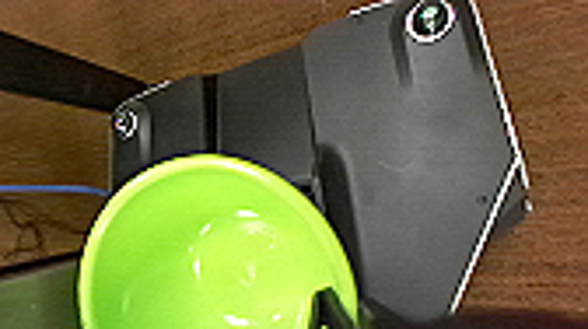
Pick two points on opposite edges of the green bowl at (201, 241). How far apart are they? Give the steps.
Real size ≈ 11.2 cm
Edge pixels: (89, 241), (337, 241)
Size in the image = 337 - 89 = 248 px
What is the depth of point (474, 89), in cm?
37.5
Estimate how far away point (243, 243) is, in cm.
16.2
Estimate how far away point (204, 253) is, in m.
0.17
